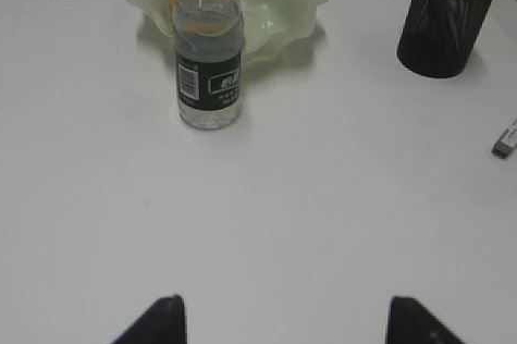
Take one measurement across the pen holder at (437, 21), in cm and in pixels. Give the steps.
Actual size ≈ 7.4 cm
Edges: (412, 1), (479, 29)
Apparent size = √((479 − 412)² + (29 − 1)²) = 73 px
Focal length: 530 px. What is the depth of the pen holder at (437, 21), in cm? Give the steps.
Depth = focal length × actual size / apparent size = 530 × 7.4 / 73 = 53.7 cm
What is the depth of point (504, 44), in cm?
64.2
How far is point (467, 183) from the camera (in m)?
0.483
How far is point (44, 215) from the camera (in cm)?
42.5
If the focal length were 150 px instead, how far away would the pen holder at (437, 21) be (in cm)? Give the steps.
Depth = focal length × actual size / apparent size = 150 × 7.4 / 73 = 15.2 cm
